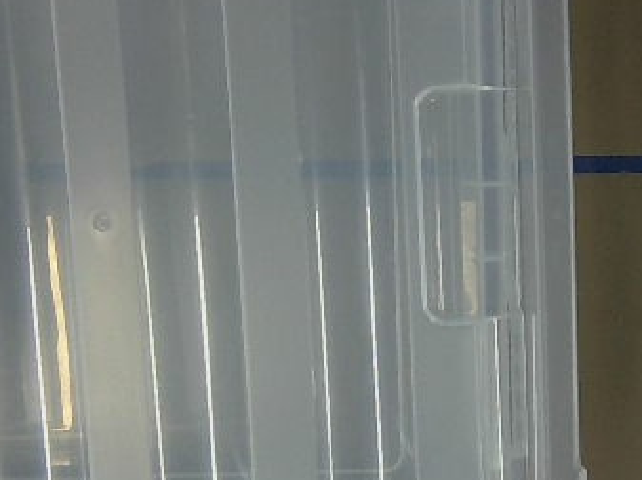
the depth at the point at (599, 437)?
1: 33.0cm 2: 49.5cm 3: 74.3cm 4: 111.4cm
2
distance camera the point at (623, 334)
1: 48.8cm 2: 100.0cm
1
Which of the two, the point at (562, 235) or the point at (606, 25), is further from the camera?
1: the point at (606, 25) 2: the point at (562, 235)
1
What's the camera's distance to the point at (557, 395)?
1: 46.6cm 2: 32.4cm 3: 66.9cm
2
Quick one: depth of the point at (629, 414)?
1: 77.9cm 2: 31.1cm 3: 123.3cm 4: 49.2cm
4
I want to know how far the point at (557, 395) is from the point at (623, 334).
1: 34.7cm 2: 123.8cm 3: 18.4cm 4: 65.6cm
3
